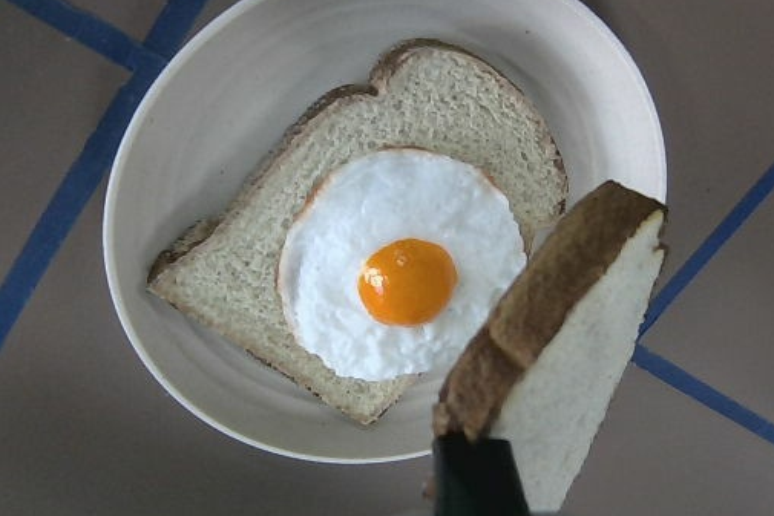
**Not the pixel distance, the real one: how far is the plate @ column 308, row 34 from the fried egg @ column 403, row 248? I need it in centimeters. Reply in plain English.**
It's about 7.7 cm.

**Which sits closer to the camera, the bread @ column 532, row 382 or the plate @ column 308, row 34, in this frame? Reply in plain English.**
The bread is the nearer one.

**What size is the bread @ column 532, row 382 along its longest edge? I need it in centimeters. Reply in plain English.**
I'd guess 6.7 cm.

